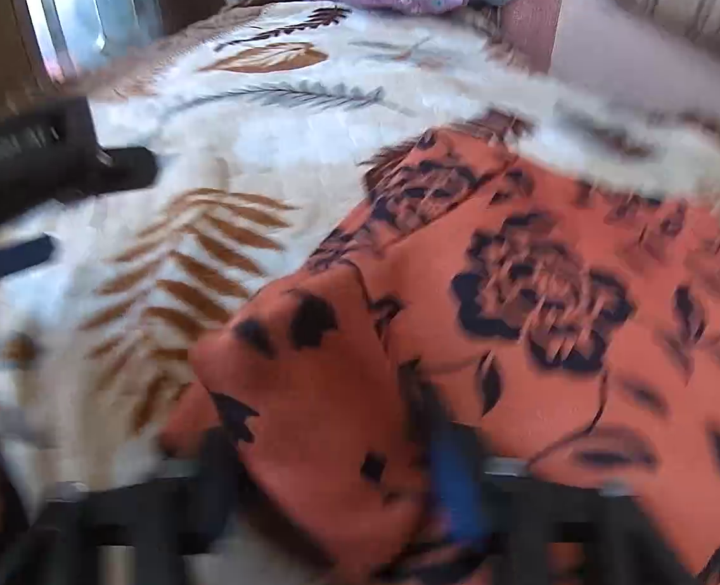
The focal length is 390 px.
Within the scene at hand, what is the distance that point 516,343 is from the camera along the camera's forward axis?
6.26 inches

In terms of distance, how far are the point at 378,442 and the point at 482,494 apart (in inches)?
2.01

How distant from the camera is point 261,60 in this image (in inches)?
18.33

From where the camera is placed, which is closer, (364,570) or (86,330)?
(364,570)

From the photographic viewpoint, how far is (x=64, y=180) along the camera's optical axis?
0.305 feet

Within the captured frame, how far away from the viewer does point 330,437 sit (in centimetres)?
11.2

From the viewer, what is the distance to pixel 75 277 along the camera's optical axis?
0.653ft

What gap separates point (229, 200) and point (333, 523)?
215mm

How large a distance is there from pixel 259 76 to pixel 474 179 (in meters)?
0.350

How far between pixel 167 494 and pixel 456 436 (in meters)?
0.072

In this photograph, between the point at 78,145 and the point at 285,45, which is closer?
the point at 78,145

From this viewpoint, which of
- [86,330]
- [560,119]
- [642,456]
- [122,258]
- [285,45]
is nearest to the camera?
[642,456]

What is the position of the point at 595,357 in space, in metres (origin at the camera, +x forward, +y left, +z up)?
(0.155, -0.109, -0.030)

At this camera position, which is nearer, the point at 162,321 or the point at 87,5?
the point at 162,321

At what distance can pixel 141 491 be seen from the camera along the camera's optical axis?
0.067 metres

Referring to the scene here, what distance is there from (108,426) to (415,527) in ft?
0.469

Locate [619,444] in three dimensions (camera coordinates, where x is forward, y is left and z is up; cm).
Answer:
(13.1, -11.2, -6.5)

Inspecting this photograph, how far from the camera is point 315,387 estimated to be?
115 mm

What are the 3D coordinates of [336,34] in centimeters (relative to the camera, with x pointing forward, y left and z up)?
(53.5, 3.2, 42.1)

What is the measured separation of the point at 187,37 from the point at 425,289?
69.5 cm

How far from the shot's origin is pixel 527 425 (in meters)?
0.138

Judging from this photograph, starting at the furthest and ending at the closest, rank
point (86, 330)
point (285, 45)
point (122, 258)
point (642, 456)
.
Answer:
point (285, 45)
point (122, 258)
point (86, 330)
point (642, 456)

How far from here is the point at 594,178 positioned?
325 millimetres
